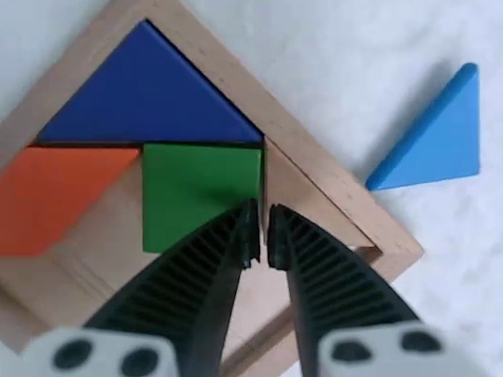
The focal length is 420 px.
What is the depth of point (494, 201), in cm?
14.8
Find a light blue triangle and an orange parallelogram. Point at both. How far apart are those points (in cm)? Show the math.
Light blue triangle: pixel (439, 139), depth ≈ 13.1 cm
Orange parallelogram: pixel (42, 195), depth ≈ 13.1 cm
Difference across the image ≈ 12.3 cm
Depth difference = 13.1 − 13.1 = 0.0 cm
Distance = √(difference across the image² + depth difference²) = √(12.3² + 0.0²) = 12.3 cm
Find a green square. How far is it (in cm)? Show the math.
Pixel: (201, 191)
Edges: (143, 198), (260, 198)
Size in the image = 260 − 143 = 117 px
Physical size ≈ 3.6 cm
Depth = focal length × physical size / size in the image = 420 × 3.6 / 117 = 12.9 cm
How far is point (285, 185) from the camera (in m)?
0.134
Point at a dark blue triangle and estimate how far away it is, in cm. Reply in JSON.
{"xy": [150, 92], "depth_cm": 12.4}
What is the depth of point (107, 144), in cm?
12.9
